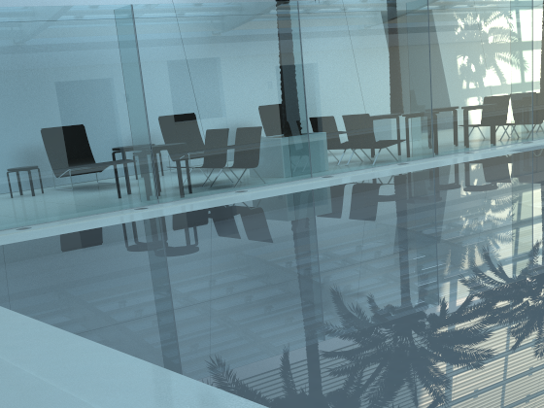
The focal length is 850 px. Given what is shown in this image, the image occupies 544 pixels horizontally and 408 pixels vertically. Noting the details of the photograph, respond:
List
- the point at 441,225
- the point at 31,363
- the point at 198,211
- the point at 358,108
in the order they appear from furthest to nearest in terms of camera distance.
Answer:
the point at 358,108 > the point at 198,211 > the point at 441,225 > the point at 31,363

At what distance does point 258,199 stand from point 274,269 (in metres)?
5.22

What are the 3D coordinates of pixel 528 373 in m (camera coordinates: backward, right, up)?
(-3.85, 1.19, -0.78)

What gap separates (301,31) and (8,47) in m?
4.66

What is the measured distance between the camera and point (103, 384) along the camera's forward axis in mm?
4237

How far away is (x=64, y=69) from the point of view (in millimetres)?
11502

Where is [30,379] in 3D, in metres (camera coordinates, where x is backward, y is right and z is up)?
(-4.35, -1.27, -0.91)

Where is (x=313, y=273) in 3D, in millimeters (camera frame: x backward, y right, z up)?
(-6622, 322, -538)

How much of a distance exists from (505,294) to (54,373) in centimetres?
282

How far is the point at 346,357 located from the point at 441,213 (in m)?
5.03

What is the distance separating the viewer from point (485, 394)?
11.9ft

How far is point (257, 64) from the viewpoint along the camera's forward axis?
1332cm

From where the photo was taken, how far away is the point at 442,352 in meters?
4.30

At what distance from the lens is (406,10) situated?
1510 cm

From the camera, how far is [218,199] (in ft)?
40.7

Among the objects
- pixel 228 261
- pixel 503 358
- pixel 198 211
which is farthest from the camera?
pixel 198 211

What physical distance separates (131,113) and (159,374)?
26.6 feet

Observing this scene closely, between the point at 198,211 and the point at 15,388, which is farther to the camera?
the point at 198,211

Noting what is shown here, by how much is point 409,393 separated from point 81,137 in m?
8.70

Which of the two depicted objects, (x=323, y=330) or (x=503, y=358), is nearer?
(x=503, y=358)

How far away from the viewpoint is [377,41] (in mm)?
14740

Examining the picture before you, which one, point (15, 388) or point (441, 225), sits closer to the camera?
point (15, 388)

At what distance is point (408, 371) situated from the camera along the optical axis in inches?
159
